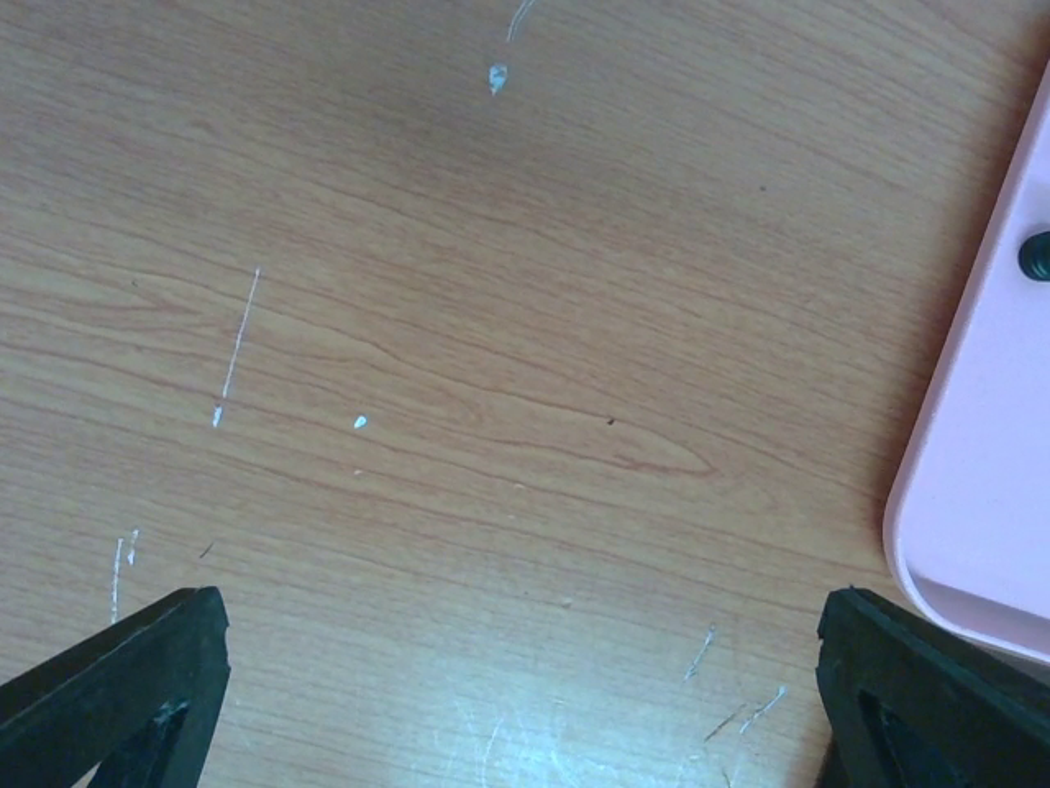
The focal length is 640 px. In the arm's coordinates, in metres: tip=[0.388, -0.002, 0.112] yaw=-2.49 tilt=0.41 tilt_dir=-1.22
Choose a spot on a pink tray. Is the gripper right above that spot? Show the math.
Pink tray: at (968, 513)
Going straight down, the gripper lands at: (481, 498)
Error right in the picture ≈ 0.160 m
Error up in the picture ≈ -0.008 m
Picture right, in the arm's axes = (cos(yaw), sin(yaw)) = (cos(-2.49), sin(-2.49)) = (-0.795, -0.606)
Picture up, in the arm's axes = (-sin(yaw), cos(yaw)) = (0.606, -0.795)
Move = error right × picture right + error up × picture up = 0.160 × (-0.795, -0.606) + (-0.008) × (0.606, -0.795) = (-0.132, -0.091) m
Target = tip + move = (0.388, -0.002) + (-0.132, -0.091) = (0.256, -0.093) m
Distance to move = √((-0.132)² + (-0.091)²) = 0.160 m
Lined up (within 0.02 m)? 0.160 ≥ 0.02, so no
